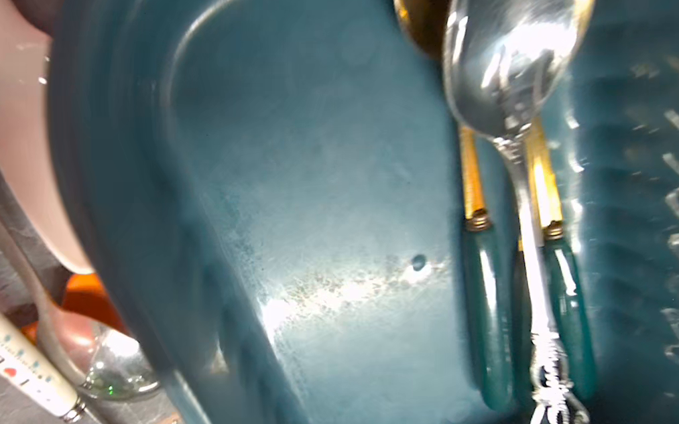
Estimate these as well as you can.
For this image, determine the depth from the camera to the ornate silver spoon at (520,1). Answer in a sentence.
The z-distance from the camera to the ornate silver spoon at (520,1) is 140 mm.
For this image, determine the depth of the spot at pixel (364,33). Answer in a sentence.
The z-distance from the camera to the spot at pixel (364,33) is 149 mm.
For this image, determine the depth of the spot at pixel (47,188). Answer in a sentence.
The z-distance from the camera to the spot at pixel (47,188) is 120 mm.
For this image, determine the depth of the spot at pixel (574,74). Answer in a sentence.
The z-distance from the camera to the spot at pixel (574,74) is 173 mm.
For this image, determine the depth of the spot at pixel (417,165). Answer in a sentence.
The z-distance from the camera to the spot at pixel (417,165) is 167 mm.
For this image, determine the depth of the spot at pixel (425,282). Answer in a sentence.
The z-distance from the camera to the spot at pixel (425,282) is 183 mm.
